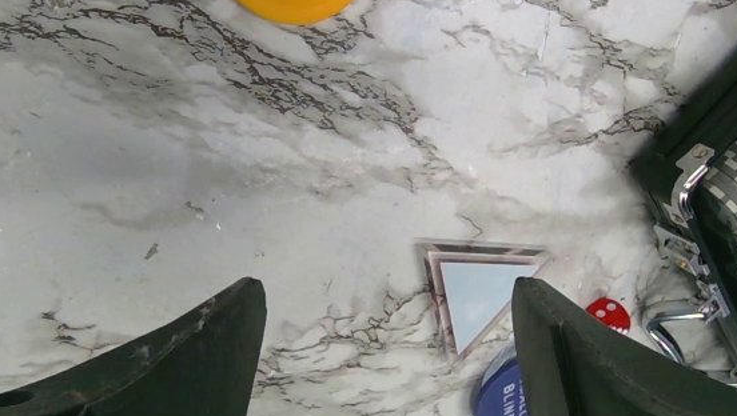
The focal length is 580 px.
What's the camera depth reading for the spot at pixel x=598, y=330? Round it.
about 10 cm
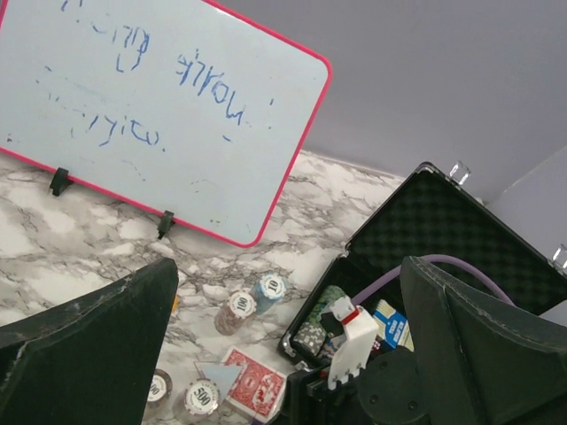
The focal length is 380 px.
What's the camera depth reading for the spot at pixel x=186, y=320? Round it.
about 53 cm
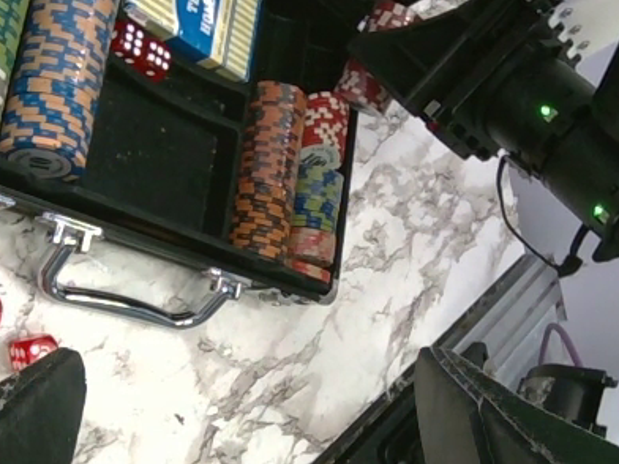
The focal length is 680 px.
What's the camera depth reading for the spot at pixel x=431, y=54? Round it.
about 42 cm
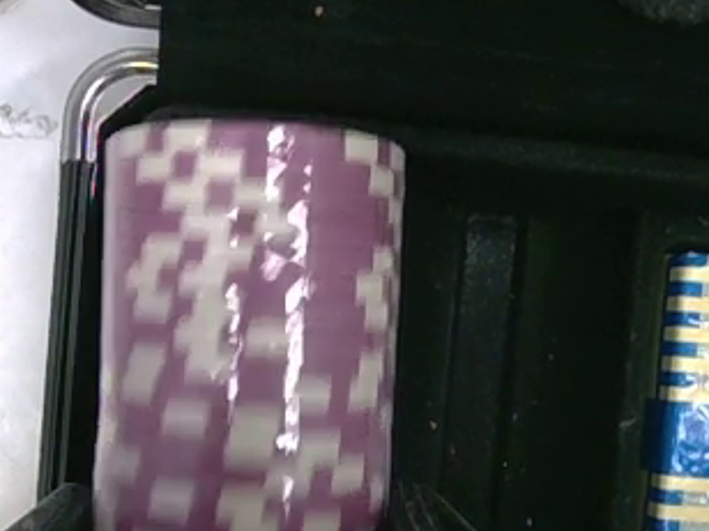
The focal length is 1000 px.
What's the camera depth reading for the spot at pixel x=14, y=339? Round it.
about 19 cm
